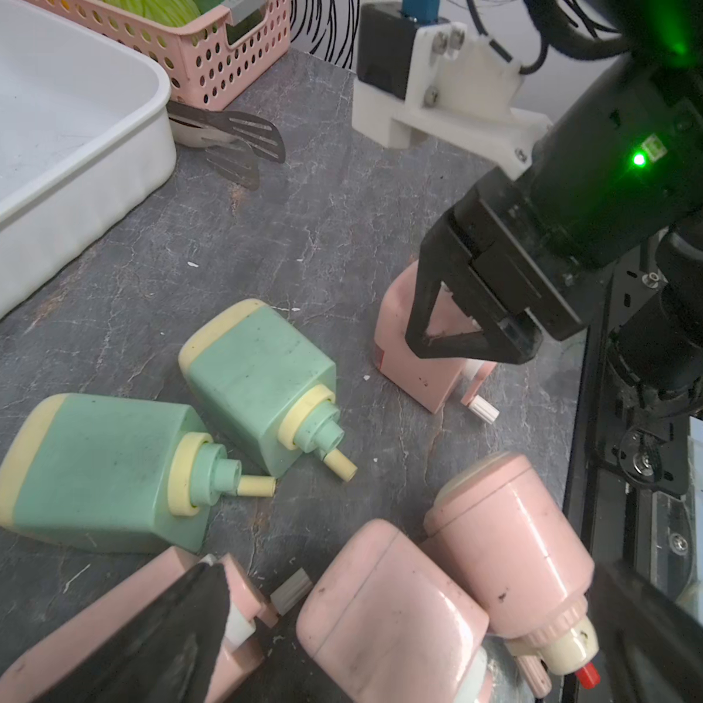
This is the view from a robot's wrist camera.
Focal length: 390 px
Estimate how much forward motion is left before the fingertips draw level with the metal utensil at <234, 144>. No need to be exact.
33 centimetres

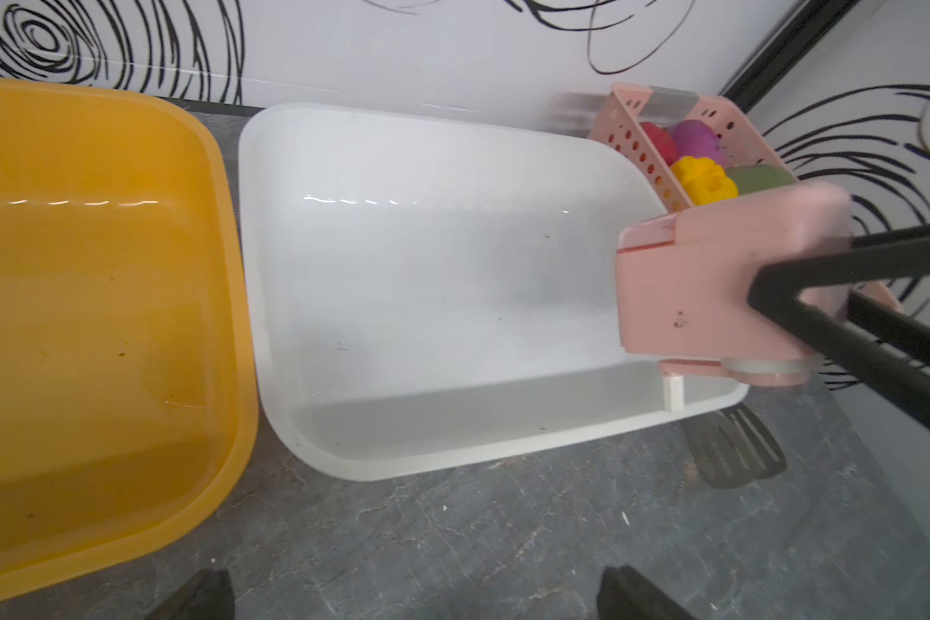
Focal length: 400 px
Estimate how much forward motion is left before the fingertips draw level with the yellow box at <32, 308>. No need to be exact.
16 centimetres

